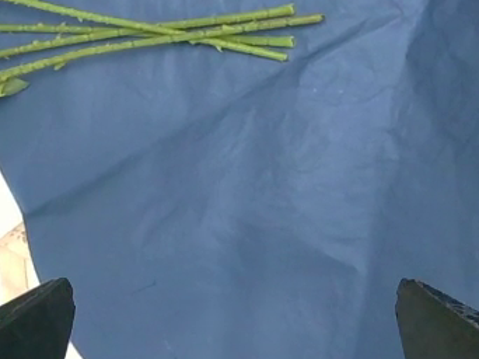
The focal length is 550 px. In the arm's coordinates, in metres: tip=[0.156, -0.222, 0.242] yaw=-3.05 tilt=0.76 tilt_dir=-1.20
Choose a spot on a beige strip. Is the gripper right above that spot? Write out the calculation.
Beige strip: pixel (13, 251)
Spot straight below the gripper: (322, 202)
Error right in the image ≈ -0.246 m
Error up in the image ≈ -0.047 m
Image right, in the arm's axes = (cos(yaw), sin(yaw)) = (cos(-3.05), sin(-3.05)) = (-0.996, -0.091)
Image up, in the arm's axes = (-sin(yaw), cos(yaw)) = (0.091, -0.996)
Move = error right × image right + error up × image up = -0.246 × (-0.996, -0.091) + (-0.047) × (0.091, -0.996) = (0.241, 0.069) m
New position = tip + move = (0.156, -0.222) + (0.241, 0.069) = (0.397, -0.153) m
Length of the move = √(0.241² + 0.069²) = 0.251 m
Lined up (within 0.02 m)? 0.251 ≥ 0.02, so no
